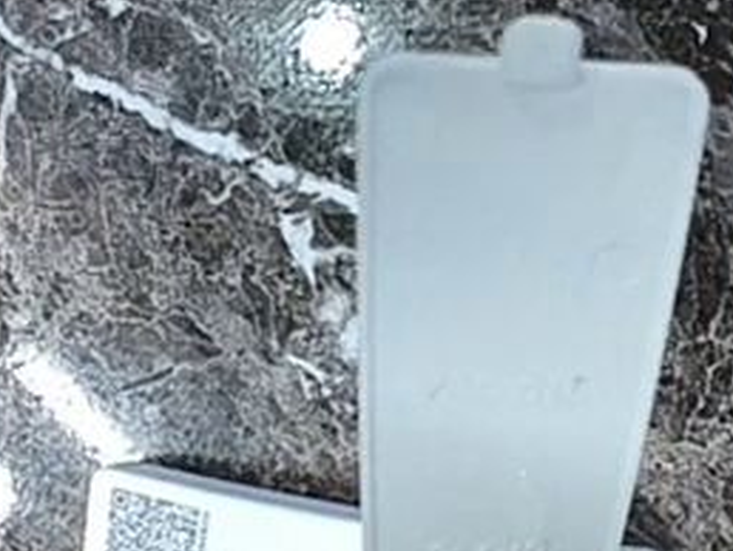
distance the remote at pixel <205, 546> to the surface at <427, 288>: 186 millimeters
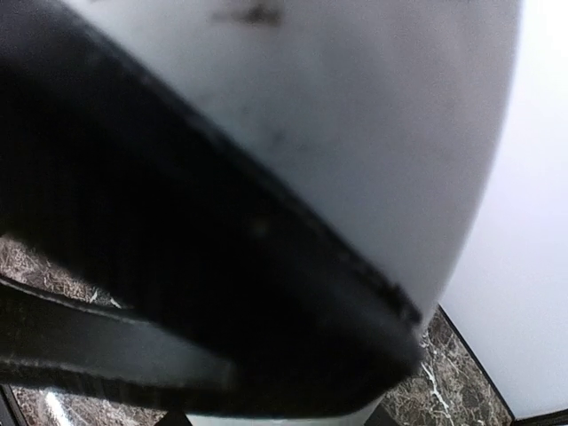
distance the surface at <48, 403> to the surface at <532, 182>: 787 millimeters
